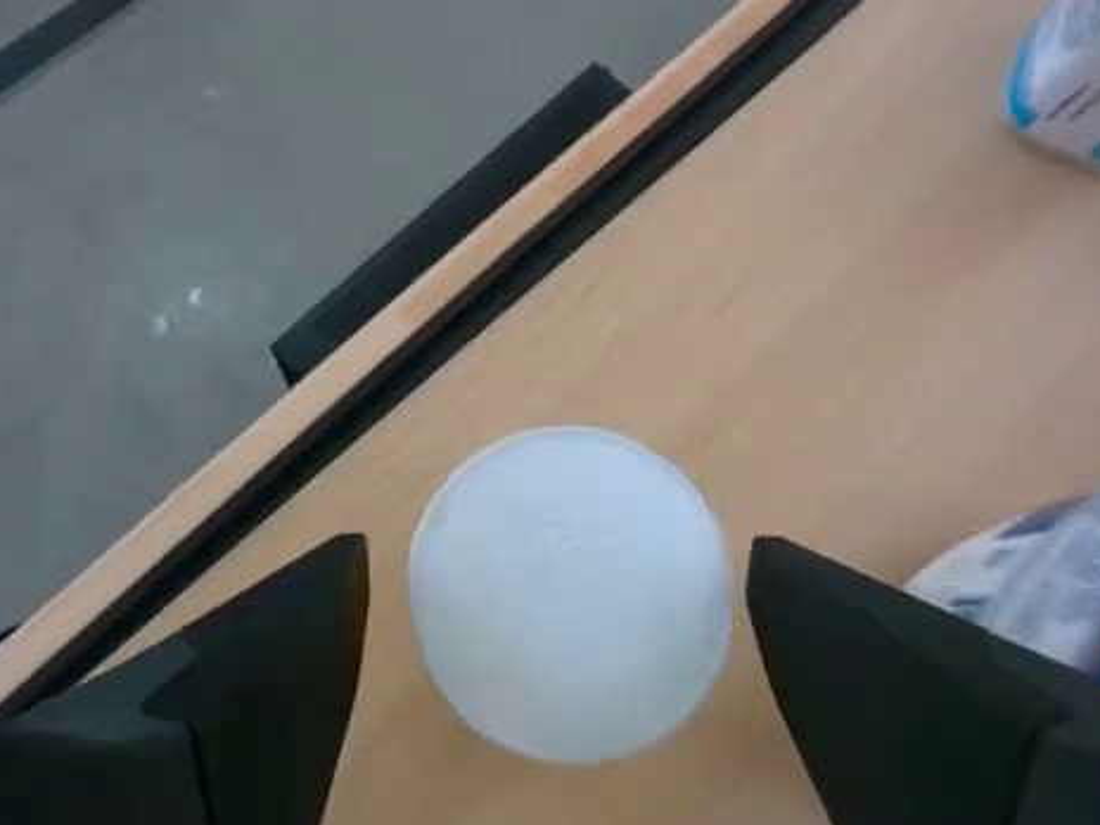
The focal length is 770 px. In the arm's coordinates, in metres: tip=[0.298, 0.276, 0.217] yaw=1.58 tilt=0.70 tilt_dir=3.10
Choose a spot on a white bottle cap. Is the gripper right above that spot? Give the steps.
White bottle cap: pixel (572, 589)
Spot straight below the gripper: (563, 567)
Error right in the image ~ 0.001 m
Error up in the image ~ -0.003 m
Image right, in the arm's axes = (cos(yaw), sin(yaw)) = (cos(1.58), sin(1.58)) = (-0.009, 1.000)
Image up, in the arm's axes = (-sin(yaw), cos(yaw)) = (-1.000, -0.009)
Move = error right * image right + error up * image up = 0.001 * (-0.009, 1.000) + (-0.003) * (-1.000, -0.009) = (0.003, 0.001) m
Target = tip + move = (0.298, 0.276) + (0.003, 0.001) = (0.301, 0.277) m
Distance to move = sqrt(0.003**2 + 0.001**2) = 0.003 m
Lined up (within 0.02 m)? 0.003 < 0.02, so yes
